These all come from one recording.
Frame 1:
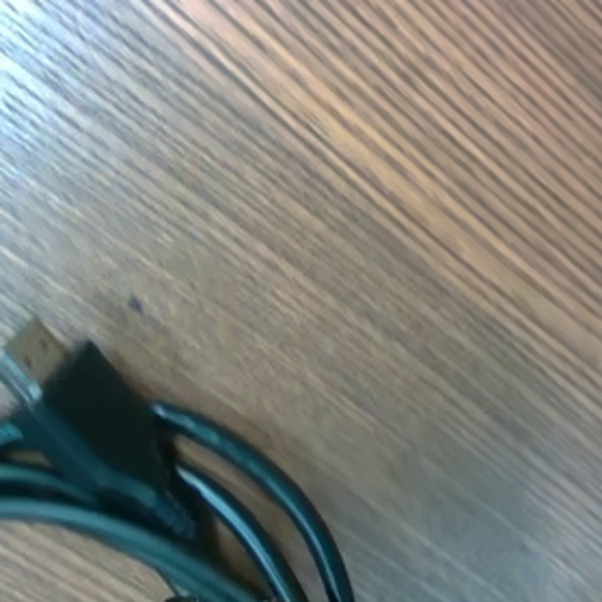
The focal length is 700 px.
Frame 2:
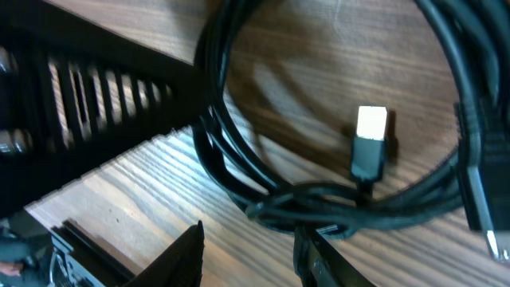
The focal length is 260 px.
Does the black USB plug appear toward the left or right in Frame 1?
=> Left
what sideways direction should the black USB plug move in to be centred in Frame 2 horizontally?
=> Left
